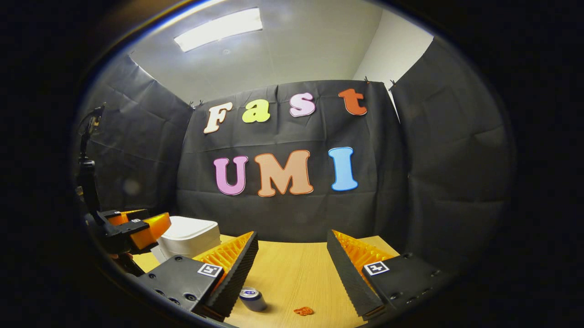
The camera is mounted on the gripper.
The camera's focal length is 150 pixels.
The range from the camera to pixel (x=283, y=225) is 869 mm.
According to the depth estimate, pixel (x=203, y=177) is 1031 mm from the camera.
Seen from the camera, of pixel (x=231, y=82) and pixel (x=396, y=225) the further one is pixel (x=231, y=82).
